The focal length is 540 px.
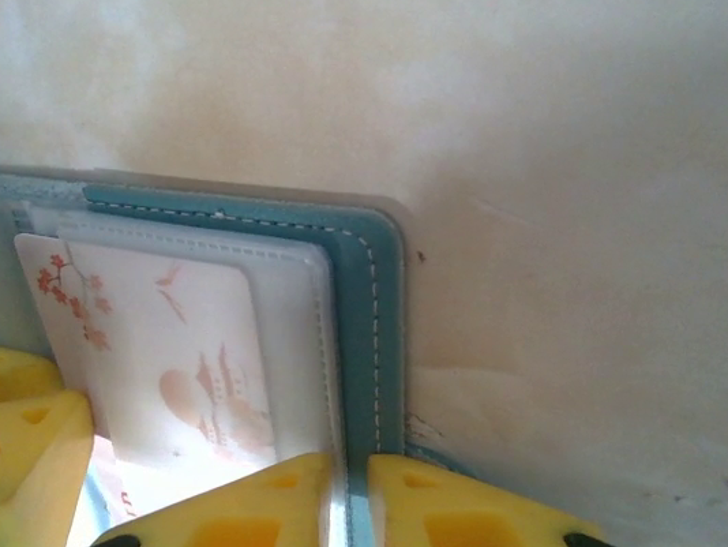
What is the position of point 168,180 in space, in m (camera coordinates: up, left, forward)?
(0.015, 0.032, 0.088)

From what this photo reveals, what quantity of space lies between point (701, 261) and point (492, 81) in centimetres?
3.1

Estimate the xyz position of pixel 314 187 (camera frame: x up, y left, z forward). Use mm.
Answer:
(12, 7, 77)

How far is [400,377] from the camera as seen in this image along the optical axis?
0.083 meters

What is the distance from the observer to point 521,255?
2.73 inches

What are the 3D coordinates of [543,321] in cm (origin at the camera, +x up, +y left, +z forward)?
(-0.6, -2.4, 7.2)

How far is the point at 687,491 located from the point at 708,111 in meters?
0.051

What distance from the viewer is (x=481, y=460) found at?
8.7cm

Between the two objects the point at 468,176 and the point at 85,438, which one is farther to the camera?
the point at 85,438

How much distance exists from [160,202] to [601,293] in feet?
0.223

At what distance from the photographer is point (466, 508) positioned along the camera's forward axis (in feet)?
0.231

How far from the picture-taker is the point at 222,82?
0.249 ft

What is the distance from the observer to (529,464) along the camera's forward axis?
0.083 metres

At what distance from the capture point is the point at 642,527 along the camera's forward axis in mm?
80

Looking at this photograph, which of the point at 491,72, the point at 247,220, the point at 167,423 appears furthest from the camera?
the point at 167,423

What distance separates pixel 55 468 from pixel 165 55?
0.245 feet

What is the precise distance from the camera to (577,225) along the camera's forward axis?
2.55 inches

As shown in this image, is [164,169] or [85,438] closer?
[164,169]

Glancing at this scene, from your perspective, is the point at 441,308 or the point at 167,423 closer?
the point at 441,308

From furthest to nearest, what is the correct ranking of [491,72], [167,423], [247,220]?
[167,423]
[247,220]
[491,72]

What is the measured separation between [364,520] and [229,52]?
0.278 feet

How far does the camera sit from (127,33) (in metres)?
0.079

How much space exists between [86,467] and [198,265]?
0.059 meters
